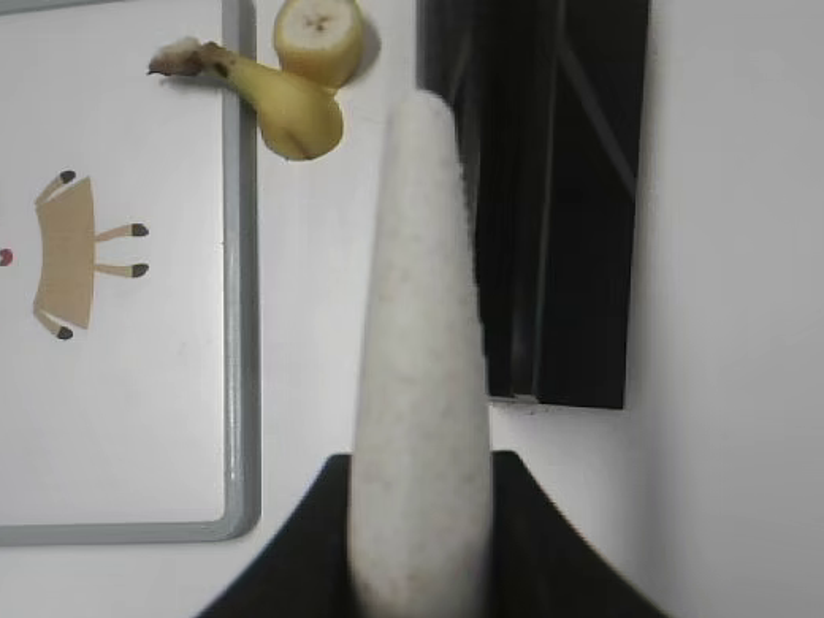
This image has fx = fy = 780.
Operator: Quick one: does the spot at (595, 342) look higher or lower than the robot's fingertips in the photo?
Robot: higher
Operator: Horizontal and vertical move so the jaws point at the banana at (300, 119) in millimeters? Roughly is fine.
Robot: left by 44 / up by 30
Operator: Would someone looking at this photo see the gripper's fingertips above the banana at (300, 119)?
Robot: no
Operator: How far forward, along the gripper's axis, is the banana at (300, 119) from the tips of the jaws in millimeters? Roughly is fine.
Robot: 214
